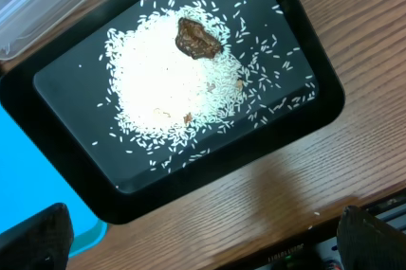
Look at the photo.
I'm aiming for the black tray seen at <310, 115>: left or right from here? Reply in plain English. -> With respect to the fingers, the black tray seen at <310, 115> is located on the right.
Horizontal and vertical move so the jaws point at the brown scrap seen at <198, 37>? In mm, please. Reply in plain English. -> In the plane perpendicular to the gripper's axis, the tool must move to align with the brown scrap seen at <198, 37> by 6 millimeters to the left and 13 millimeters up.
Tell me whether the jaws would still fall short of the black tray seen at <310, 115> once pushed 100 millimeters along their axis. (Y/N) -> Y.
